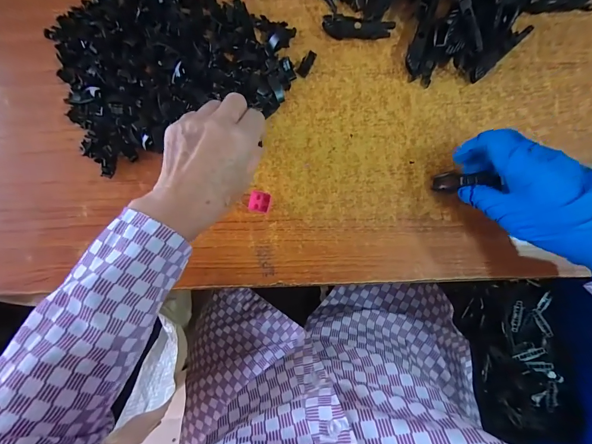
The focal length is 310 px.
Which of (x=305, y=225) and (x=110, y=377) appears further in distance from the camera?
(x=305, y=225)

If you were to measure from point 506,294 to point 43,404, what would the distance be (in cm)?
87.9

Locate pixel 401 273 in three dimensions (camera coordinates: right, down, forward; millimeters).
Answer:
(113, 55, 327)

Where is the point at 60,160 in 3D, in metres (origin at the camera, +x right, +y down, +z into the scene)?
(-0.250, -0.065, 0.323)

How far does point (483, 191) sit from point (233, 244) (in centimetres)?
25.3

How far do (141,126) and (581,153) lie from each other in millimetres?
467

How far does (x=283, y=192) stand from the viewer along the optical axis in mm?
330

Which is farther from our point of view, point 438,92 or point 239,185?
point 438,92

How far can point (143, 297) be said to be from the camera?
0.225 meters

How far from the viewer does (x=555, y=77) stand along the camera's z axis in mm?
330

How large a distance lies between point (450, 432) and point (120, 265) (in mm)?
249

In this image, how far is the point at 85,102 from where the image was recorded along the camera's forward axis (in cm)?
31.4

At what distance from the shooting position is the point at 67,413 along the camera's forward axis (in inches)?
7.77

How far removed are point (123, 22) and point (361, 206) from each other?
12.24 inches

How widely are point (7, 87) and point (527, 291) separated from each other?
104.5 cm

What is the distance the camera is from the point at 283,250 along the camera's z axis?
33.0 centimetres

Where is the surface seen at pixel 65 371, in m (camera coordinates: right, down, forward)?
(-0.150, 0.098, 0.199)

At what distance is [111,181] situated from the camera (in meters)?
0.326

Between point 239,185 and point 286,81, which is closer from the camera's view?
point 239,185

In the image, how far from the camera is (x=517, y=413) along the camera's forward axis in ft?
2.406

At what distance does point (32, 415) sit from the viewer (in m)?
0.187
